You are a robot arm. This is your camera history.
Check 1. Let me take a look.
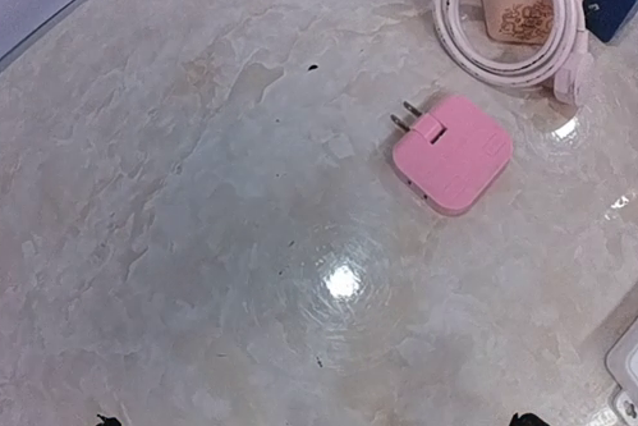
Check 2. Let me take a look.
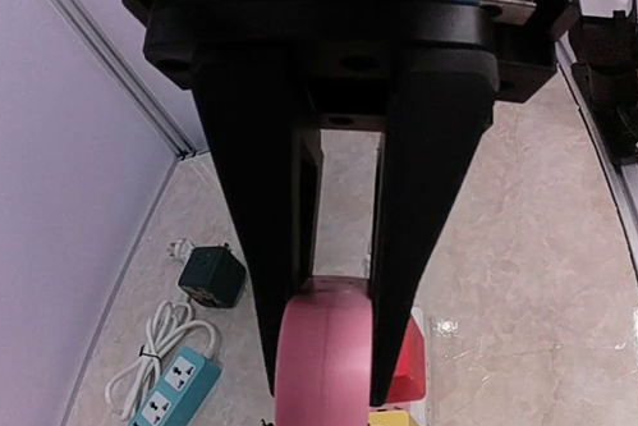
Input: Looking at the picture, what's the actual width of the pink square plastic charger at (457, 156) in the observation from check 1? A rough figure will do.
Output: 6 cm
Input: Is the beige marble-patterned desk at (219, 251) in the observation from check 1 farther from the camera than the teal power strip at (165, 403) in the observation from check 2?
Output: No
